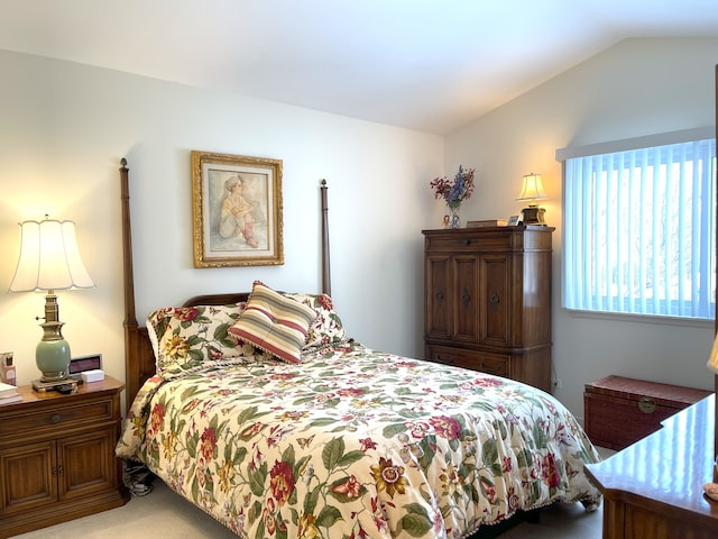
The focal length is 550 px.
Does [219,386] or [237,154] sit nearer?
[219,386]

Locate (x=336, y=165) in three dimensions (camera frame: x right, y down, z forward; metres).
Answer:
(-0.18, -0.80, 4.25)

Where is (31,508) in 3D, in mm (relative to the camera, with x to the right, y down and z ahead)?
(-1553, 1132, 2617)

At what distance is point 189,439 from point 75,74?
2097mm

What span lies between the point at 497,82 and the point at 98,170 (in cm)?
287

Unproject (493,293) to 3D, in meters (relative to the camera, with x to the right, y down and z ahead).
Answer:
(0.99, 0.18, 4.05)

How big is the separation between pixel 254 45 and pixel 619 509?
2.96 m

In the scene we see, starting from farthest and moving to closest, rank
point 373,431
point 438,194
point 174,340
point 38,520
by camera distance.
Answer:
point 438,194, point 174,340, point 38,520, point 373,431

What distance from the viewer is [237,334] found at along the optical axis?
3.21 meters

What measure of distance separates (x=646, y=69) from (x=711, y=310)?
1639 mm

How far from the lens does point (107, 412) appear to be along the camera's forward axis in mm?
2844

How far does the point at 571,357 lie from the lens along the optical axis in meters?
4.17

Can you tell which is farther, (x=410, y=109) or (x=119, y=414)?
(x=410, y=109)

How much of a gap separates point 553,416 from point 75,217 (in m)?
2.73

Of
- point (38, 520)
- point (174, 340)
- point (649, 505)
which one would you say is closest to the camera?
point (649, 505)

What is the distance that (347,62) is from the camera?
11.8ft

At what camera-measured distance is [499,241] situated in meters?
3.99

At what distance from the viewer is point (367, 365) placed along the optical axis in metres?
3.18

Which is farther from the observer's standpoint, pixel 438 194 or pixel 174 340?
pixel 438 194

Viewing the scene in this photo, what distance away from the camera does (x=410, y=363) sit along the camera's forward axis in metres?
3.20

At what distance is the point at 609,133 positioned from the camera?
12.8ft

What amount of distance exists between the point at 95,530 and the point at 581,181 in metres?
3.72

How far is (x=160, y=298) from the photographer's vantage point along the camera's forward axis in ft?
11.2
